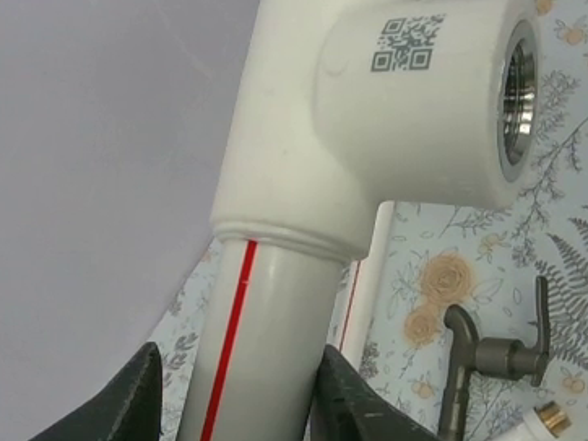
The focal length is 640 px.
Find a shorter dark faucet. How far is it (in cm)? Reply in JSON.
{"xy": [496, 366], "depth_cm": 44.4}
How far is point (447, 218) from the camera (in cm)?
51.9
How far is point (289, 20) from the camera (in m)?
0.13
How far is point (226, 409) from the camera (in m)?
0.12
